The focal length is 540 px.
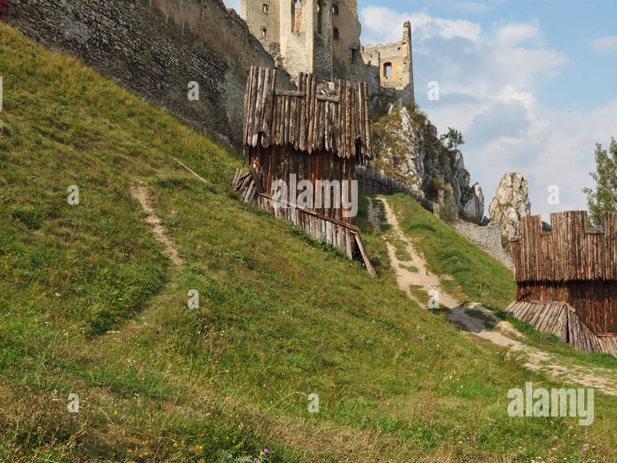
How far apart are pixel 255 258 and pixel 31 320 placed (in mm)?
6659

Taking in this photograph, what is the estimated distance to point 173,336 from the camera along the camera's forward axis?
813cm

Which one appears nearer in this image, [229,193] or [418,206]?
[229,193]

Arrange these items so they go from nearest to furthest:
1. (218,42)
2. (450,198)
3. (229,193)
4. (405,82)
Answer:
(229,193) → (218,42) → (450,198) → (405,82)

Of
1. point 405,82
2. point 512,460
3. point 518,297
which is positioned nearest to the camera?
point 512,460

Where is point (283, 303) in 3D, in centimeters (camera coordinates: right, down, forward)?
(-51, 152, 1135)

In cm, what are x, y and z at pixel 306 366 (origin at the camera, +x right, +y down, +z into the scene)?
(-2, 225, 904)

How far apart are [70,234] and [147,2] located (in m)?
20.1

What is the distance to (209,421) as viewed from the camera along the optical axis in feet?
16.1

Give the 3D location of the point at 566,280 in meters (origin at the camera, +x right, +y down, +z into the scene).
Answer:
(8.73, 1.66, 18.16)

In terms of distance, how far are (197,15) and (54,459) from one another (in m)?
29.8

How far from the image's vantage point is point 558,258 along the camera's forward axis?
18.5 meters

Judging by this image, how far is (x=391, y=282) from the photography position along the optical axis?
2043 centimetres

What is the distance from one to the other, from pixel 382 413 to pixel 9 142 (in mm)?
9376

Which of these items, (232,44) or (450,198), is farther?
(450,198)

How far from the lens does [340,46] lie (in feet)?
183

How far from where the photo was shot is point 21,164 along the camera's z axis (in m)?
11.0

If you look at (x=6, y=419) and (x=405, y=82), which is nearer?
(x=6, y=419)

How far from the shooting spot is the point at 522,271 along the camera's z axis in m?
19.7

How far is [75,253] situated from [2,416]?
209 inches

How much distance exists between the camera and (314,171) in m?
19.3

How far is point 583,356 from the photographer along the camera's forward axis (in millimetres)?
15958

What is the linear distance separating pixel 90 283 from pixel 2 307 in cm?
187
